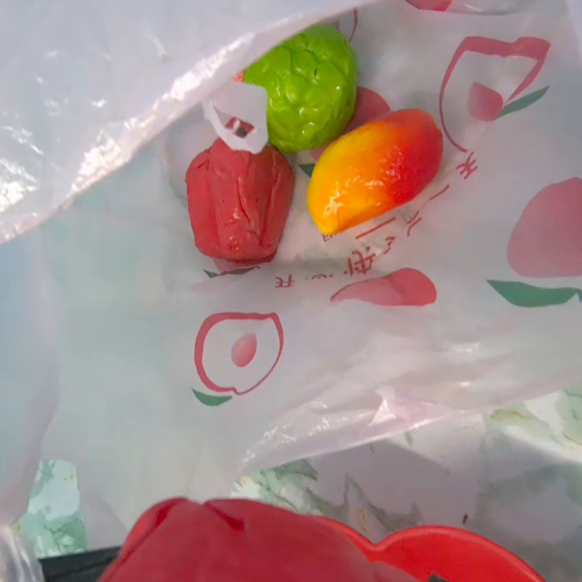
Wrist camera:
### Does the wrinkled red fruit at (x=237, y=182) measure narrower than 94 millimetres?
Yes

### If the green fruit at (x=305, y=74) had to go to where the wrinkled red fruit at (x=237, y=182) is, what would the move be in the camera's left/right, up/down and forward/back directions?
40 millimetres to the left / 50 millimetres down / 30 millimetres forward

